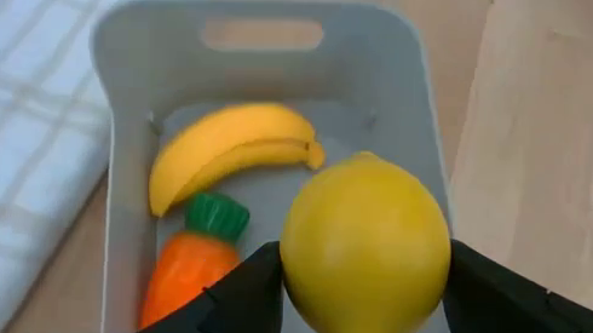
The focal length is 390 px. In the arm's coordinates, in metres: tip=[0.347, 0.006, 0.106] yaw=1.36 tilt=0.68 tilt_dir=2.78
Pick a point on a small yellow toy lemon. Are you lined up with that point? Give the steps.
Small yellow toy lemon: pixel (367, 252)
Spot straight below the gripper: (362, 258)
Gap right in the image ≈ -0.005 m
Gap up in the image ≈ -0.003 m
Image right, in the arm's axes = (cos(yaw), sin(yaw)) = (cos(1.36), sin(1.36)) = (0.209, 0.978)
Image up, in the arm's axes = (-sin(yaw), cos(yaw)) = (-0.978, 0.209)
Move = gap right * image right + gap up * image up = -0.005 * (0.209, 0.978) + (-0.003) * (-0.978, 0.209) = (0.002, -0.006) m
New position = tip + move = (0.347, 0.006) + (0.002, -0.006) = (0.349, 0.000) m
Length of the move = sqrt(0.002^2 + (-0.006)^2) = 0.006 m
Lined up (within 0.02 m)? 0.006 < 0.02, so yes
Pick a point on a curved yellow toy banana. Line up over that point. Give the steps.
Curved yellow toy banana: pixel (228, 151)
Spot straight below the gripper: (362, 258)
Gap right in the image ≈ -0.050 m
Gap up in the image ≈ 0.063 m
Image right, in the arm's axes = (cos(yaw), sin(yaw)) = (cos(1.36), sin(1.36)) = (0.209, 0.978)
Image up, in the arm's axes = (-sin(yaw), cos(yaw)) = (-0.978, 0.209)
Move = gap right * image right + gap up * image up = -0.050 * (0.209, 0.978) + 0.063 * (-0.978, 0.209) = (-0.072, -0.036) m
New position = tip + move = (0.347, 0.006) + (-0.072, -0.036) = (0.275, -0.030) m
Length of the move = sqrt((-0.072)^2 + (-0.036)^2) = 0.080 m
Lined up before moving (within 0.02 m)? 0.080 >= 0.02, so no
